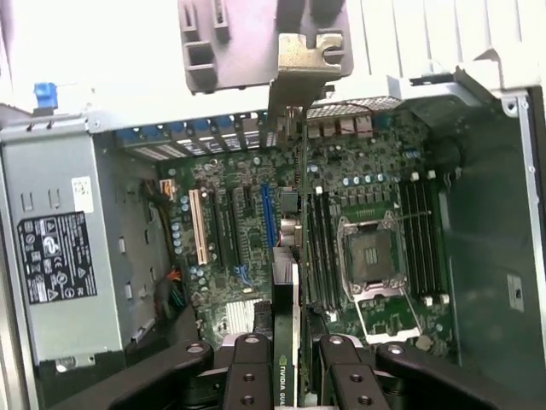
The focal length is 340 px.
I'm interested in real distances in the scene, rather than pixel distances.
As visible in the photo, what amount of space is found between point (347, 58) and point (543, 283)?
31.1 cm

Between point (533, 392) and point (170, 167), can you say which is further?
point (170, 167)

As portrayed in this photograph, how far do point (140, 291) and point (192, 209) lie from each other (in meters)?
0.112

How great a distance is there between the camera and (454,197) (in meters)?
0.377

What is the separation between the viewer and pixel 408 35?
42.0 centimetres

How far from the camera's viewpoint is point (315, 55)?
0.119 metres

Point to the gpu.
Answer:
[295, 290]

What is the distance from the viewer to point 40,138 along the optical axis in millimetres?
245

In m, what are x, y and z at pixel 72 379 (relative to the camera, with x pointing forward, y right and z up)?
(0.250, -0.150, -0.128)

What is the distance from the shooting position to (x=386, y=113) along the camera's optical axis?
384mm

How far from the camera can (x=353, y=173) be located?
0.399 m

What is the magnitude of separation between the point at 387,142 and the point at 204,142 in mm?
220

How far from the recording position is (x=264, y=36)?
1.341 ft

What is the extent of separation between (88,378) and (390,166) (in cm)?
36.4

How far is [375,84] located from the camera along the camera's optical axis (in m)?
0.249

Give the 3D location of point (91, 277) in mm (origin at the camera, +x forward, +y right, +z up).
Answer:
(249, -135, -51)

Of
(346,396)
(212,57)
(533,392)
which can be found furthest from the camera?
(212,57)

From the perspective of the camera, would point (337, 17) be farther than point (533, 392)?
Yes
